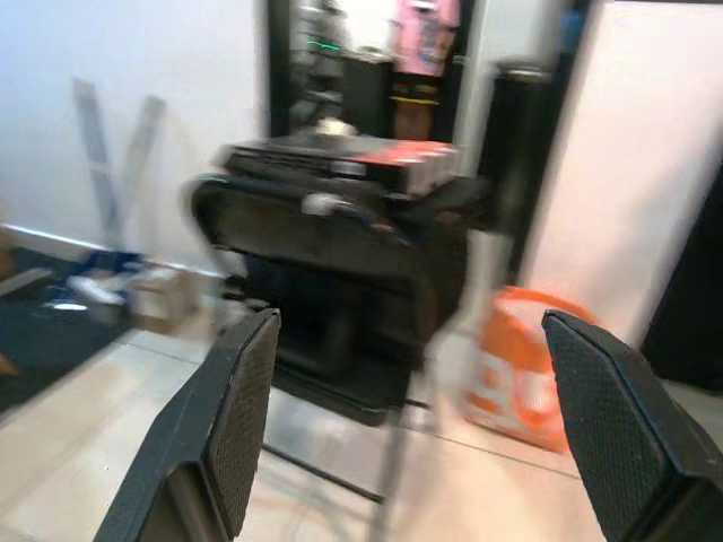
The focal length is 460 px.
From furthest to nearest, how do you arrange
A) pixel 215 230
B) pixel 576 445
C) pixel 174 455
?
pixel 215 230, pixel 576 445, pixel 174 455

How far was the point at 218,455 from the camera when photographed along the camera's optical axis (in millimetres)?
68

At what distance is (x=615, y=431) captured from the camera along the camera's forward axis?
0.076 m

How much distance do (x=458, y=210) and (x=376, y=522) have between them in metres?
0.632

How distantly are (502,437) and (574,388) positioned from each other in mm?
1116

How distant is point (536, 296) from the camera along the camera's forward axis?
1.128m

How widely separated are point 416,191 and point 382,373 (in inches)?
12.68

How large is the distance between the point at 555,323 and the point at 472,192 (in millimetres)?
757

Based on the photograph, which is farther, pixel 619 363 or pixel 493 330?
pixel 493 330

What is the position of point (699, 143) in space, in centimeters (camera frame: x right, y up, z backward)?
(65.8, 24.0, -89.4)

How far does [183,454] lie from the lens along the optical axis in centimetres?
6.3

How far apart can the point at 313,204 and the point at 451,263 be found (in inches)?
12.24

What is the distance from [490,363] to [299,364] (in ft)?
1.581

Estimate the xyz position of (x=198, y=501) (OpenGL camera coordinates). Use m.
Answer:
(-0.024, -0.034, -0.066)

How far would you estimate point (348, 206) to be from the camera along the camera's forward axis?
583 mm

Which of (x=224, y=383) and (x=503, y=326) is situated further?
(x=503, y=326)

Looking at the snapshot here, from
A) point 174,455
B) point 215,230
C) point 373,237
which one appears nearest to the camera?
point 174,455

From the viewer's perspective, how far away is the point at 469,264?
2.837 feet

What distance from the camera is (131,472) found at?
63mm

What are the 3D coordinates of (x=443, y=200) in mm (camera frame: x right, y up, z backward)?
(133, 111, -777)

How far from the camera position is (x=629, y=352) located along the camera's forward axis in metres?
0.083

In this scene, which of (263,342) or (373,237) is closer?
(263,342)

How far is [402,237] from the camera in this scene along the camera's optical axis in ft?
1.955
